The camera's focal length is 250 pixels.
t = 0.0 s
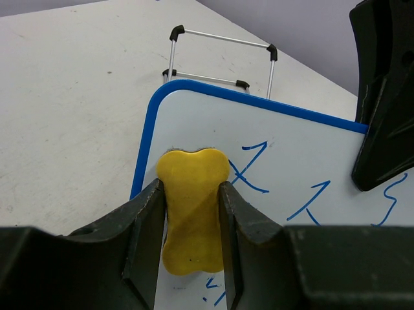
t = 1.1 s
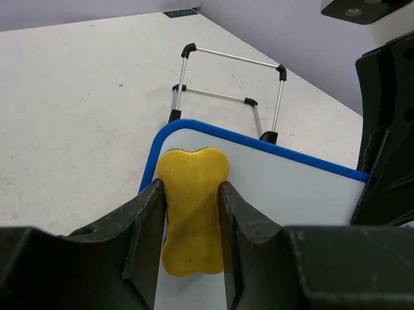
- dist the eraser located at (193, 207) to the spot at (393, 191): 121 millimeters
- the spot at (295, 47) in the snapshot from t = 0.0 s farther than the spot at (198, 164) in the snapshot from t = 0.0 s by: 492 millimeters
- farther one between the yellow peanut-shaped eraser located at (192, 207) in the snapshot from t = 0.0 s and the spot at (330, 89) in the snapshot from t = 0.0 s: the spot at (330, 89) in the snapshot from t = 0.0 s
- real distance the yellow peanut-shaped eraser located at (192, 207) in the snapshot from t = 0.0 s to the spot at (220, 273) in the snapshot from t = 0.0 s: 61 millimeters
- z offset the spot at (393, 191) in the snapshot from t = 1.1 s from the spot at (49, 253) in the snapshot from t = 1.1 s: 109 millimeters
